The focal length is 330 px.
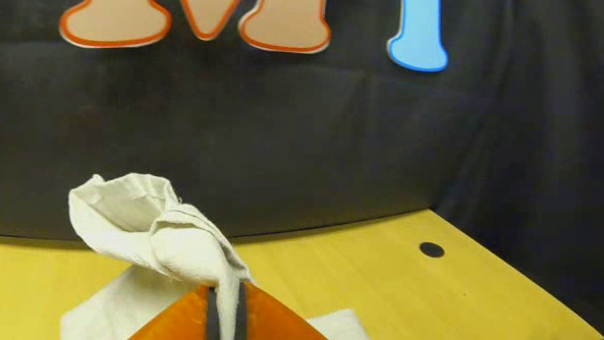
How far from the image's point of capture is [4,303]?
0.23 meters

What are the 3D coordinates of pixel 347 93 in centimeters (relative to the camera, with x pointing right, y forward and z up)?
(6.9, 45.7, 12.3)

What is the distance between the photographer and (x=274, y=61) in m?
0.38

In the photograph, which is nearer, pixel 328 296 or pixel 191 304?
pixel 191 304

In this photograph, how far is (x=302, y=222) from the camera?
1.837 ft

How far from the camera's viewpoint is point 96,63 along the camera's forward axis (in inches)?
10.62

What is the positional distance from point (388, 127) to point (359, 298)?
1.010 feet

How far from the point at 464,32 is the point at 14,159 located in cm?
76.9

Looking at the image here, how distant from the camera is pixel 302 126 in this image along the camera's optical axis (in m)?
0.45

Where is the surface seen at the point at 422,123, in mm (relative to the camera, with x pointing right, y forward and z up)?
(227, 574, 92)

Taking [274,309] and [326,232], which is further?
[326,232]

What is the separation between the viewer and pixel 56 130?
285 millimetres

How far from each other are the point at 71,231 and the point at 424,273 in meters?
0.56

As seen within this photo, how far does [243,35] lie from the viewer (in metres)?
0.34

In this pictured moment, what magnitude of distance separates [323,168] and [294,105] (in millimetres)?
132

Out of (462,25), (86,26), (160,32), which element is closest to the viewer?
(86,26)

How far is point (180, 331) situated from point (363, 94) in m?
0.44

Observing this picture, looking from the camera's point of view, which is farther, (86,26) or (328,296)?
(328,296)

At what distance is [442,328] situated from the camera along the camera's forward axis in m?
0.39

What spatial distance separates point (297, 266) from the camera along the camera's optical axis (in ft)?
1.55

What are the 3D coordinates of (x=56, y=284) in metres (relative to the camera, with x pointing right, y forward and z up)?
(-0.297, 0.303, -0.177)

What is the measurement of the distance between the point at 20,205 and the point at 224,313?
0.39m

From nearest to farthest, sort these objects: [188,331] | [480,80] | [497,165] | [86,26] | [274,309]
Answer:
[188,331] → [274,309] → [86,26] → [480,80] → [497,165]
